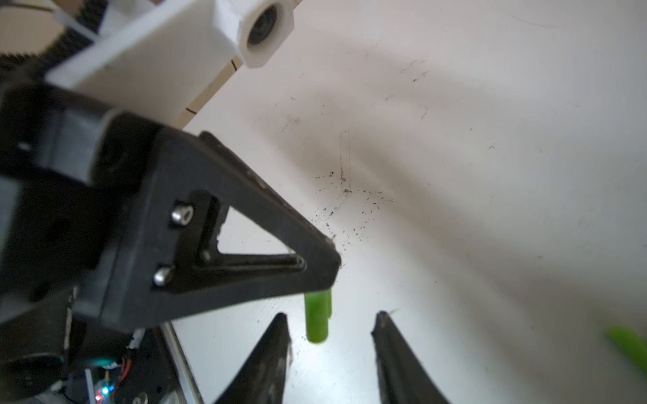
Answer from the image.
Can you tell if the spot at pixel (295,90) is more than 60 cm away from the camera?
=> no
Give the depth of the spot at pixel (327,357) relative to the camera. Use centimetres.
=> 21.9
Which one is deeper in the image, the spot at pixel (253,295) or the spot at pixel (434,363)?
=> spot at pixel (434,363)
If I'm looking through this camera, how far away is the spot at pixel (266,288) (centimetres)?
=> 9.1
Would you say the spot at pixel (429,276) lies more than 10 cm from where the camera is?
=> yes
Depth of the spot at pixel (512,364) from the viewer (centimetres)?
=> 17.7
